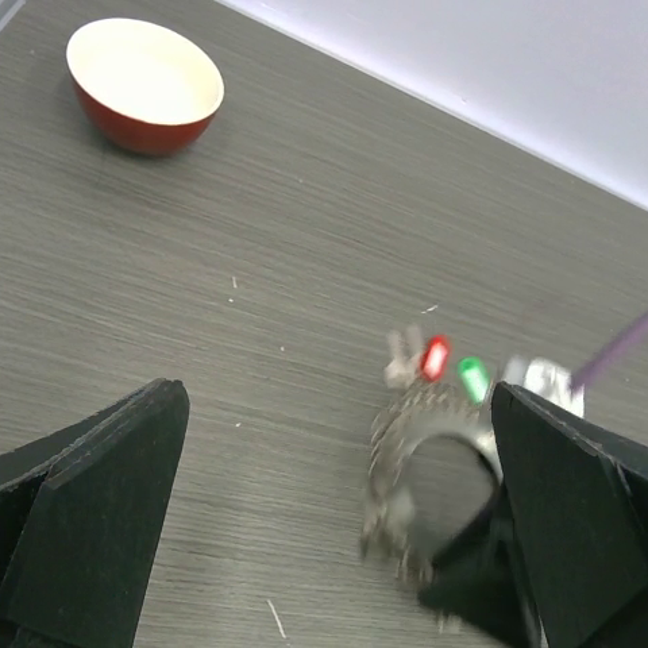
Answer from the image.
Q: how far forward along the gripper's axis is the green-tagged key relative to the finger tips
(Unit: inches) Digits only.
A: 8
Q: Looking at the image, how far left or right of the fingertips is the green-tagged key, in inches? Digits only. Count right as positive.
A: +5
